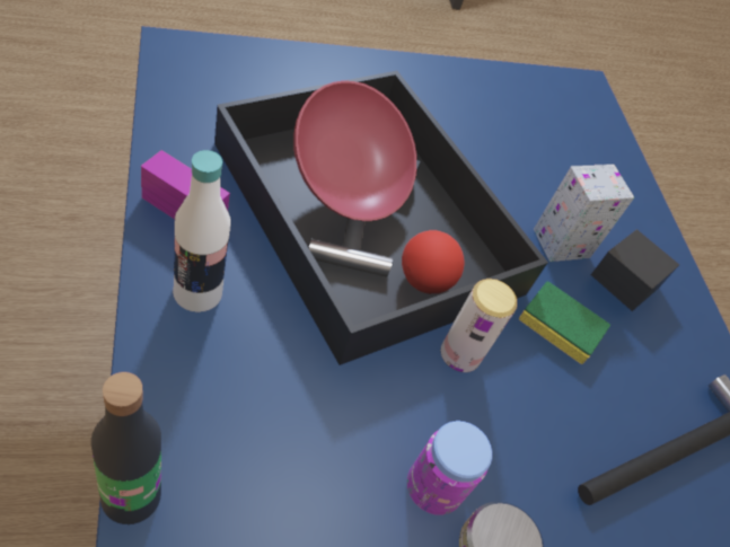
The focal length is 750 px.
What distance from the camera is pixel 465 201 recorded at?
3.596 feet

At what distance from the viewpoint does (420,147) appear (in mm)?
1158

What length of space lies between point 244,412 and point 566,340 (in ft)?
1.401

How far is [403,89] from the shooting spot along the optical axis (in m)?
1.154

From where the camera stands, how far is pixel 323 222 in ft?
3.422

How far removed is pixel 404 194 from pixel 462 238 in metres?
0.110

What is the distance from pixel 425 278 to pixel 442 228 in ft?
0.506

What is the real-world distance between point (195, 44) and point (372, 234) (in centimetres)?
46.3

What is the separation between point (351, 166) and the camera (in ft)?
3.459

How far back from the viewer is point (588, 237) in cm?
106.6

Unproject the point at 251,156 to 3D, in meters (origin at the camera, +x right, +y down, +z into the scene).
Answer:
(-0.151, -0.156, 0.990)

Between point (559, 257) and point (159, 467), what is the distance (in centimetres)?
64.7

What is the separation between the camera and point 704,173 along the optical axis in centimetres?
232.5

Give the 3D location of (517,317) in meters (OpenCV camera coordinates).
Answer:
(0.206, 0.059, 1.020)

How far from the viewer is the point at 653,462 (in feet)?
2.948

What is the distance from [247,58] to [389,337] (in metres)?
0.574

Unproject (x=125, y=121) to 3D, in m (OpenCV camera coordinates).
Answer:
(-0.623, -0.397, 1.936)

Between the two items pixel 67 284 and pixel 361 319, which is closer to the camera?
pixel 361 319

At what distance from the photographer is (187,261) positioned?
84.0cm
